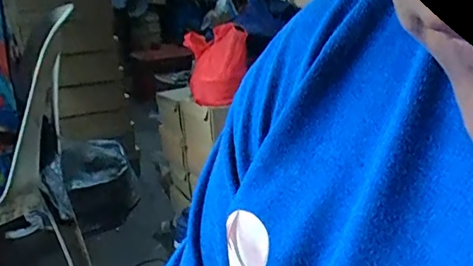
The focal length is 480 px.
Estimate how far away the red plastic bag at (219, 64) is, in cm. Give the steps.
Endpoints: (219, 25), (218, 106)
Real size: about 20.0 cm
Size in pixels = sqrt((219 - 218)^2 + (106 - 25)^2) = 81 px
Distance = focal length * real size / size in pixels = 480 * 20.0 / 81 = 118.5 cm
